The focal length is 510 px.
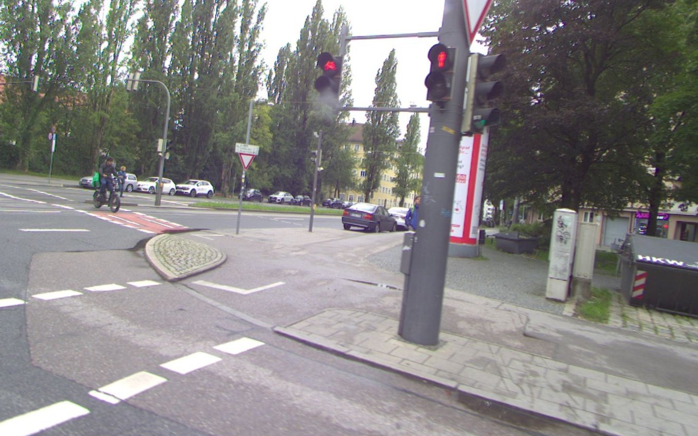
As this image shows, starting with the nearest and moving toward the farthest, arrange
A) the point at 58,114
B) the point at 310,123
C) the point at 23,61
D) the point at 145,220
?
the point at 145,220 < the point at 23,61 < the point at 58,114 < the point at 310,123

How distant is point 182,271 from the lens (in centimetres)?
794

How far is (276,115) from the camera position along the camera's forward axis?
7795cm

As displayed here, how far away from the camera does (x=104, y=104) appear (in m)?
43.9

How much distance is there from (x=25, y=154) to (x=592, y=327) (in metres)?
42.2

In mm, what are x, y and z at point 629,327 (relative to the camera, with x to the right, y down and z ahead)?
(4356, 1637, 8495)

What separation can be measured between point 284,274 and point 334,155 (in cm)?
6288

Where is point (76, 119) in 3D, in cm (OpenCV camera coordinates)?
(-2404, -834, 4227)

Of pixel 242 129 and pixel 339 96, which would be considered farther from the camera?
pixel 242 129

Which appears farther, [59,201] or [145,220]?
[59,201]

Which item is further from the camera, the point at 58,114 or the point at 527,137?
the point at 58,114

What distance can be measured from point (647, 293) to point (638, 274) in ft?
9.53

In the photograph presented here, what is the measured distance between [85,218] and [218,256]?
605 centimetres

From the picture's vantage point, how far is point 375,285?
356 inches

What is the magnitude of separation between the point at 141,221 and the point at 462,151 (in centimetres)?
1189

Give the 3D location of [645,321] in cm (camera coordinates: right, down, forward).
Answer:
(489, 164, 904)

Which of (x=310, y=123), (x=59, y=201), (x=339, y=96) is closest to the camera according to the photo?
(x=339, y=96)

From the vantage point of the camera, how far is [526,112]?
1851 cm

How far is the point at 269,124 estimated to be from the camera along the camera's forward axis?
7656 centimetres

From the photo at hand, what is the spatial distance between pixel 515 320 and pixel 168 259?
567cm

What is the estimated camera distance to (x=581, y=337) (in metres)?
7.34

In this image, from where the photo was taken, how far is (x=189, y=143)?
183 feet

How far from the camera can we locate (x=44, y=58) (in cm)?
3557
